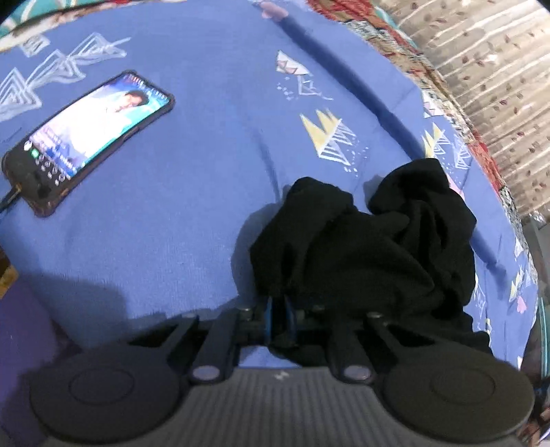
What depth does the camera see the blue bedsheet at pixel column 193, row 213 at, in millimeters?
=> 182 mm
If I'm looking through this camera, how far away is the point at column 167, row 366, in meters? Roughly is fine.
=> 0.06 m
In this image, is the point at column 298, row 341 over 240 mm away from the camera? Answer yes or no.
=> no
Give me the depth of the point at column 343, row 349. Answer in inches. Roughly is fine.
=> 3 in
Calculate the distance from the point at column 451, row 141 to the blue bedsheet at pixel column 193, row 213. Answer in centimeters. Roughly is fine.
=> 65 cm
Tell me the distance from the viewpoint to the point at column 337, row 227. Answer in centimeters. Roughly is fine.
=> 19 cm
